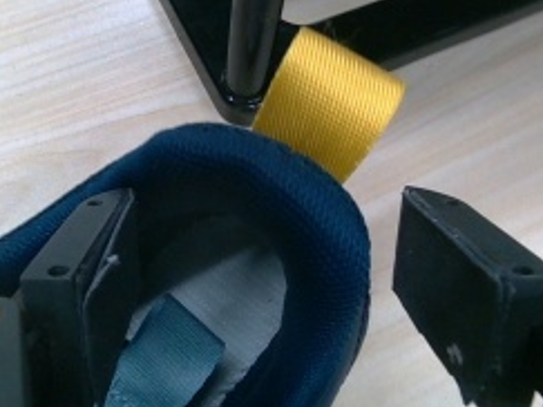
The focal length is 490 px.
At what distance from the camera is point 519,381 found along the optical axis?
77mm

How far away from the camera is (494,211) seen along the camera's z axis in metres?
0.203

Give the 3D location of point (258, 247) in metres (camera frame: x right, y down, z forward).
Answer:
(-0.005, 0.016, 0.179)

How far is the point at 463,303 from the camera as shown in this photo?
8.3 cm

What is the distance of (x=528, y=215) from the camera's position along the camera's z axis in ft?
0.669

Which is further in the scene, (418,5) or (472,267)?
(418,5)

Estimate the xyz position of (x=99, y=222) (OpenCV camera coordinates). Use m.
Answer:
(-0.031, 0.003, 0.083)

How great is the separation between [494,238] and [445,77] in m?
0.154

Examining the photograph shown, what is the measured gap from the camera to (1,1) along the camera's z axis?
8.03 inches

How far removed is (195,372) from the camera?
0.483ft

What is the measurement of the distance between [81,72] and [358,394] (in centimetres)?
16.5

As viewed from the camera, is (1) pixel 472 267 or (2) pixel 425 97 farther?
(2) pixel 425 97

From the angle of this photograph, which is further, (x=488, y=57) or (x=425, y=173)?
(x=488, y=57)

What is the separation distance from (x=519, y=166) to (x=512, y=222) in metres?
0.026

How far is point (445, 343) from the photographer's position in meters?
0.088

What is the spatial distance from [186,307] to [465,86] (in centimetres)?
15.4

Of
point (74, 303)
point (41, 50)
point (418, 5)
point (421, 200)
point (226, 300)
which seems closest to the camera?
point (74, 303)

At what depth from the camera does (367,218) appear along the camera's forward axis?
0.194 metres

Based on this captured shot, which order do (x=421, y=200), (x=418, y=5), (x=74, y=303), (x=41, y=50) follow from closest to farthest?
(x=74, y=303) < (x=421, y=200) < (x=41, y=50) < (x=418, y=5)

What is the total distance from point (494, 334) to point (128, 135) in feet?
0.505

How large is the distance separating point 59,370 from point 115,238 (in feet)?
0.077

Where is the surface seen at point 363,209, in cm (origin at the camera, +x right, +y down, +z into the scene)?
(3.5, 0.2, 19.4)

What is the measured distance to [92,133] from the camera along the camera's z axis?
189 mm
